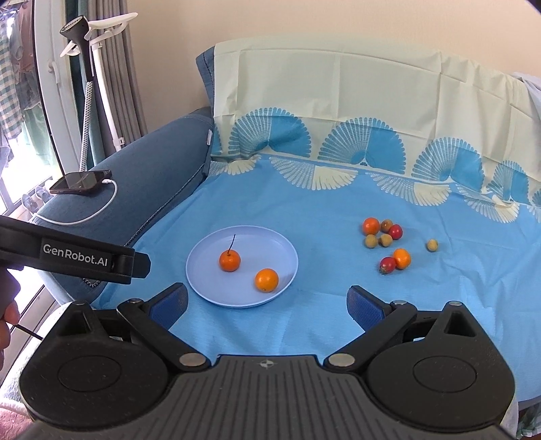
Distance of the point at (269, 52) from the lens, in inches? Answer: 23.8 in
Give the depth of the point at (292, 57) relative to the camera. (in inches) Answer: 23.4 in
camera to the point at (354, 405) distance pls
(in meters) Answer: 0.041 m
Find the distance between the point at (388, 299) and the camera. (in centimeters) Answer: 35.9 cm
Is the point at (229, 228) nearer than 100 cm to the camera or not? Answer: yes
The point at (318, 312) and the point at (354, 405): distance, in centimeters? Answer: 33.1 cm
